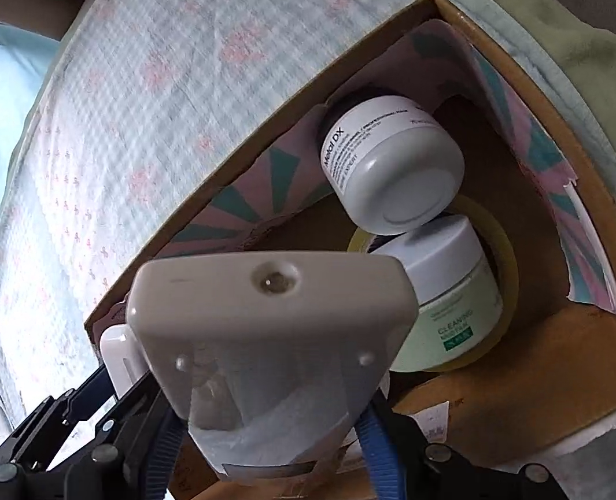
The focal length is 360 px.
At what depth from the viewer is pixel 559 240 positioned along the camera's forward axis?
0.535ft

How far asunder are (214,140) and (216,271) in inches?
9.62

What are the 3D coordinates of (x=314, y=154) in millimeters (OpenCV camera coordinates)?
(4, -47, 171)

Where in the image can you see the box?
(574, 356)

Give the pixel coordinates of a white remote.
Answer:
(268, 328)

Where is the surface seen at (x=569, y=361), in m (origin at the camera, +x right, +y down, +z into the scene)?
(0.118, 0.044, 0.120)

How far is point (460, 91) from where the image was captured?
0.178 meters

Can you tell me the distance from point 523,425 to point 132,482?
13.7cm

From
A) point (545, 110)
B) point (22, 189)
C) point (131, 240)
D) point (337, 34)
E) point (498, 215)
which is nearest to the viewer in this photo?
point (545, 110)

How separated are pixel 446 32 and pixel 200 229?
160mm

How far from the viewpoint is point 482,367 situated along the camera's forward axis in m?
0.170

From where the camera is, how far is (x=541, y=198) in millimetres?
164

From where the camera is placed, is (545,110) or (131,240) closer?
(545,110)

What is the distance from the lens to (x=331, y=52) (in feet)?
0.749

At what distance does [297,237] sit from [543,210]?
0.530 ft

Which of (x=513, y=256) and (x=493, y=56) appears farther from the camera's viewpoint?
(x=513, y=256)

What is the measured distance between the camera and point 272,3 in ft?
0.806

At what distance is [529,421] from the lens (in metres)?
0.109

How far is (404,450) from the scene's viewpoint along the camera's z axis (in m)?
0.077
